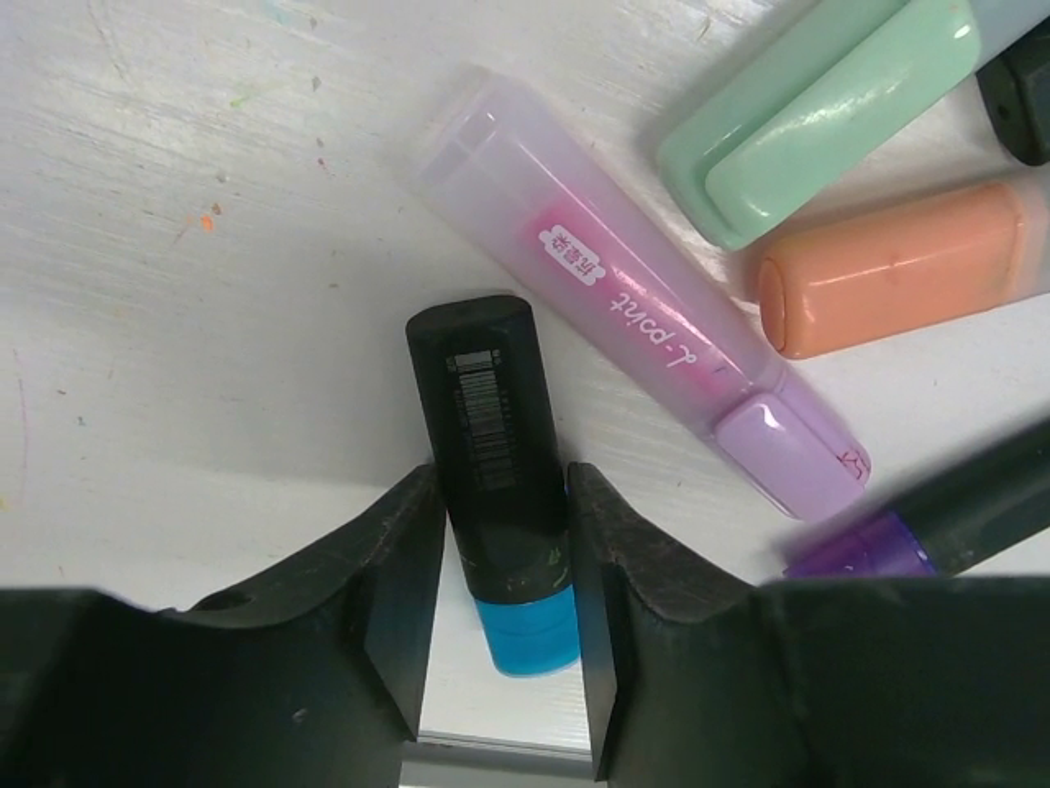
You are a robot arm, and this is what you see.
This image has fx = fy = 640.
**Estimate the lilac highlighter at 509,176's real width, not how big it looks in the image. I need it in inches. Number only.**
0.9

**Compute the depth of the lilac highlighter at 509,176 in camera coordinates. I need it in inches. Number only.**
4.0

